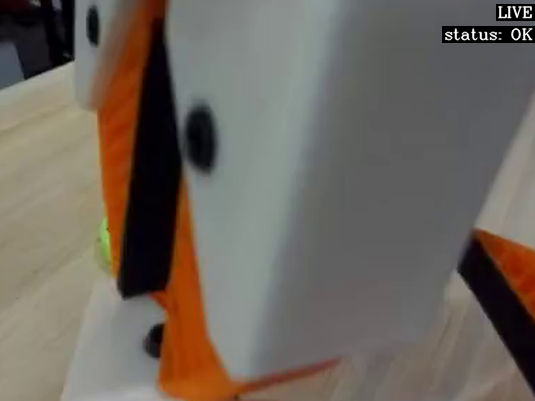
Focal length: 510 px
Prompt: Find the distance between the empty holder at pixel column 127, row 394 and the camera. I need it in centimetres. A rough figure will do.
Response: Estimated at 12 cm.

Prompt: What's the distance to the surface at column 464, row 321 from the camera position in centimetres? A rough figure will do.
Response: It's 39 cm away.

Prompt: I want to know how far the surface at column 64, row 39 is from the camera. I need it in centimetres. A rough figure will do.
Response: That's 270 cm.

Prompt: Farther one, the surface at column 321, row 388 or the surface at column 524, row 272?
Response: The surface at column 321, row 388 is further.

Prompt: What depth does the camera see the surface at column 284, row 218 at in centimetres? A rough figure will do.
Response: About 8 cm.

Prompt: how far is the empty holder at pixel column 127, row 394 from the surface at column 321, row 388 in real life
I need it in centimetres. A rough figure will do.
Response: Somewhere around 23 cm.

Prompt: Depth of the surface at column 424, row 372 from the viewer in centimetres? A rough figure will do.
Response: Close to 35 cm.

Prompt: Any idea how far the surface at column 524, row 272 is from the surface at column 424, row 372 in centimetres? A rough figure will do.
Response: About 26 cm.

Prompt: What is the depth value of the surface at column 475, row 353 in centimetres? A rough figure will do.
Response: Approximately 36 cm.

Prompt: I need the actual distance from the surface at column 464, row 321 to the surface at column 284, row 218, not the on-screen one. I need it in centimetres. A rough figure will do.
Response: My estimate is 35 cm.

